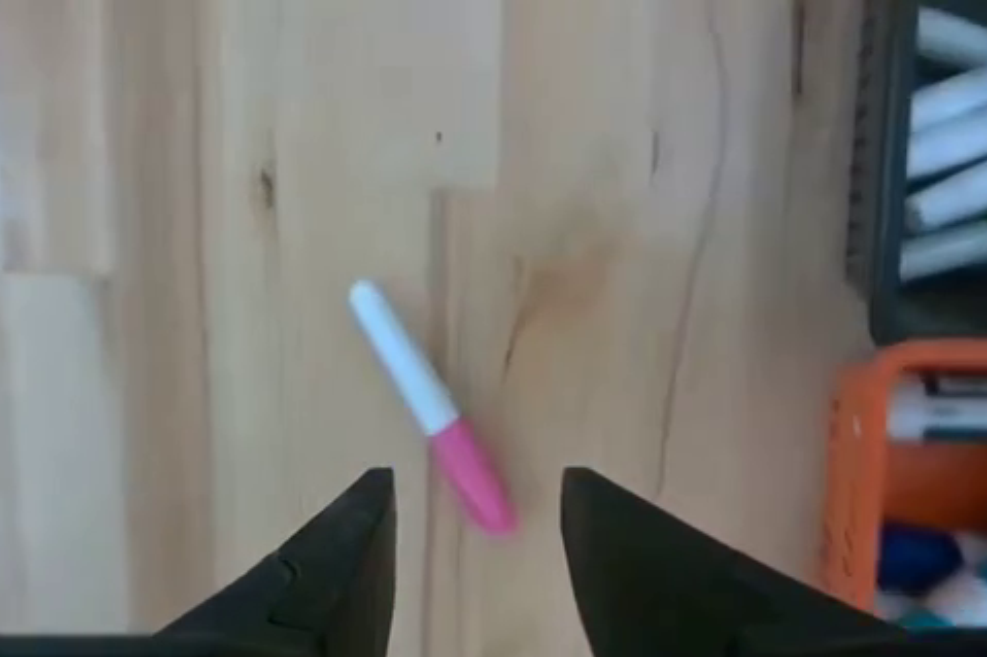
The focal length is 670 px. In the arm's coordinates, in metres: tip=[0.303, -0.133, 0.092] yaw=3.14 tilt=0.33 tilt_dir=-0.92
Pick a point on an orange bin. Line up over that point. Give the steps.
Orange bin: pixel (940, 485)
Where the gripper would land: (515, 401)
Gap right in the picture: about 0.111 m
Gap up in the picture: about -0.016 m
Picture right, in the arm's axes = (cos(yaw), sin(yaw)) = (cos(3.14), sin(3.14)) = (-1.000, 0.002)
Picture up, in the arm's axes = (-sin(yaw), cos(yaw)) = (-0.002, -1.000)
Move = gap right * picture right + gap up * picture up = 0.111 * (-1.000, 0.002) + (-0.016) * (-0.002, -1.000) = (-0.111, 0.016) m
Goal = tip + move = (0.303, -0.133) + (-0.111, 0.016) = (0.192, -0.117) m
Distance to move = sqrt((-0.111)^2 + 0.016^2) = 0.112 m
Lined up before moving (within 0.02 m)? 0.112 >= 0.02, so no
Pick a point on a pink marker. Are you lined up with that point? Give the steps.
Pink marker: pixel (460, 456)
Where the gripper would land: (515, 401)
Gap right in the picture: about -0.016 m
Gap up in the picture: about -0.015 m
Picture right, in the arm's axes = (cos(yaw), sin(yaw)) = (cos(3.14), sin(3.14)) = (-1.000, 0.002)
Picture up, in the arm's axes = (-sin(yaw), cos(yaw)) = (-0.002, -1.000)
Move = gap right * picture right + gap up * picture up = -0.016 * (-1.000, 0.002) + (-0.015) * (-0.002, -1.000) = (0.016, 0.015) m
Goal = tip + move = (0.303, -0.133) + (0.016, 0.015) = (0.319, -0.118) m
Distance to move = sqrt(0.016^2 + 0.015^2) = 0.022 m
Lined up (within 0.02 m)? 0.022 >= 0.02, so no
